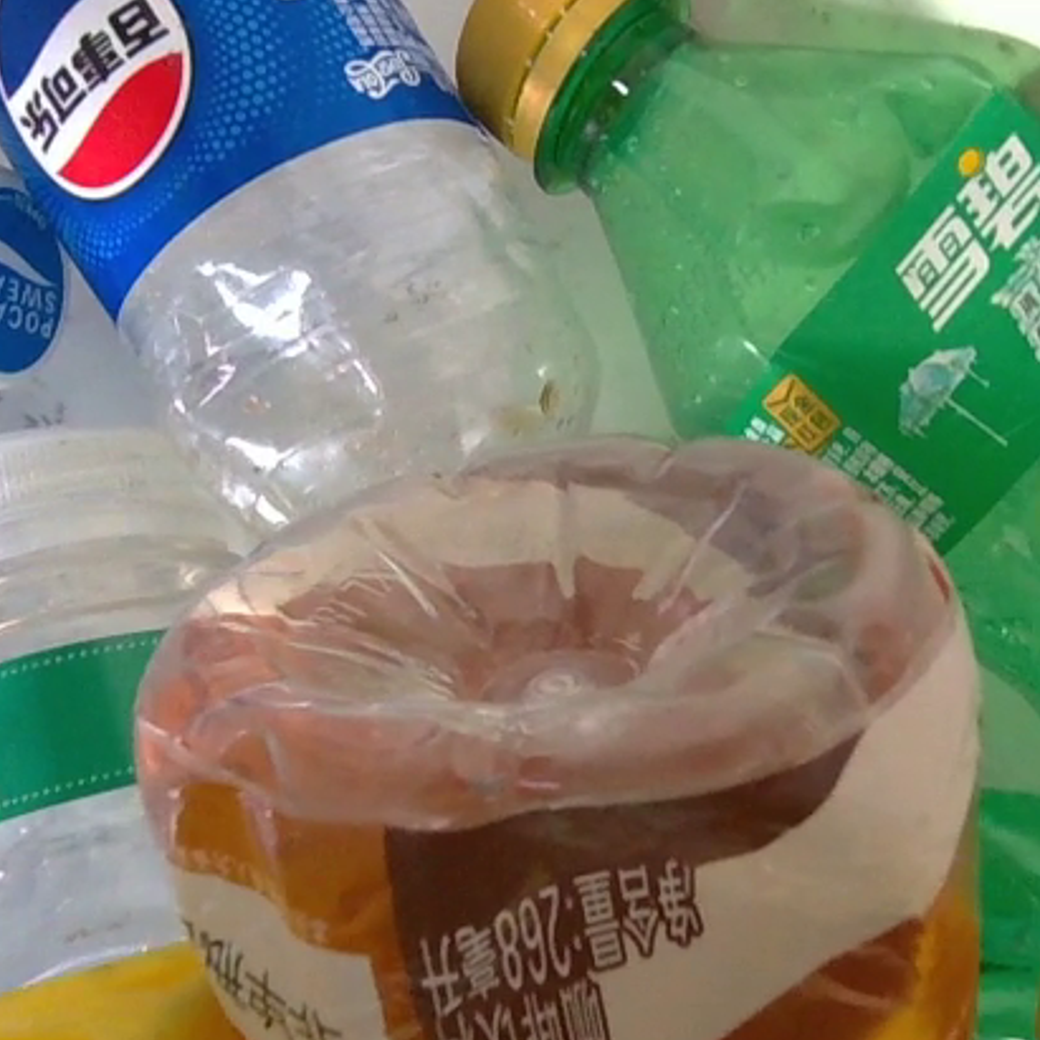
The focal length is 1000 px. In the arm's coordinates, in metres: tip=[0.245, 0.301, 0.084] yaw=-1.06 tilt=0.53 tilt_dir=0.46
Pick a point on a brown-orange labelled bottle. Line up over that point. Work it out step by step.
Brown-orange labelled bottle: at (573, 821)
Going straight down, the gripper lands at: (676, 984)
Error right in the picture ≈ -0.008 m
Error up in the picture ≈ 0.019 m
Picture right, in the arm's axes = (cos(yaw), sin(yaw)) = (cos(-1.06), sin(-1.06)) = (0.489, -0.872)
Picture up, in the arm's axes = (-sin(yaw), cos(yaw)) = (0.872, 0.489)
Move = error right · picture right + error up · picture up = -0.008 · (0.489, -0.872) + 0.019 · (0.872, 0.489) = (0.013, 0.016) m
Goal = tip + move = (0.245, 0.301) + (0.013, 0.016) = (0.258, 0.317) m
Distance to move = √(0.013² + 0.016²) = 0.021 m
Lined up before the move (within 0.02 m)? 0.021 ≥ 0.02, so no
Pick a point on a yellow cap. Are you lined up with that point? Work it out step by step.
Yellow cap: at (527, 56)
Going straight down, the gripper lands at: (676, 984)
Error right in the picture ≈ -0.020 m
Error up in the picture ≈ 0.110 m
Picture right, in the arm's axes = (cos(yaw), sin(yaw)) = (cos(-1.06), sin(-1.06)) = (0.489, -0.872)
Picture up, in the arm's axes = (-sin(yaw), cos(yaw)) = (0.872, 0.489)
Move = error right · picture right + error up · picture up = -0.020 · (0.489, -0.872) + 0.110 · (0.872, 0.489) = (0.086, 0.071) m
Goal = tip + move = (0.245, 0.301) + (0.086, 0.071) = (0.331, 0.372) m
Distance to move = √(0.086² + 0.071²) = 0.112 m
Lined up (within 0.02 m)? 0.112 ≥ 0.02, so no
